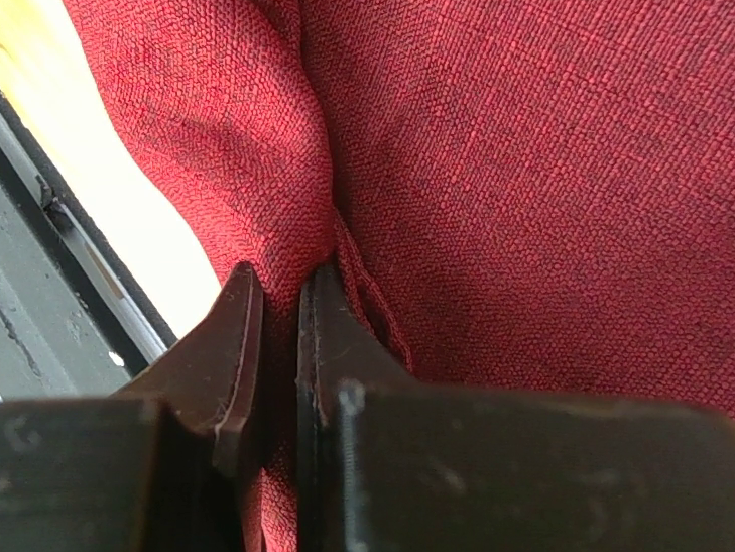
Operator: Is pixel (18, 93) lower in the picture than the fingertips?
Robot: no
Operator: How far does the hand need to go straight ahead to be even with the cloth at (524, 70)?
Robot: 1.2 cm
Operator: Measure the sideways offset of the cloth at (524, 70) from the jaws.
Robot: 4.5 cm right
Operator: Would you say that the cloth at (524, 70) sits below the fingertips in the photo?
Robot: no
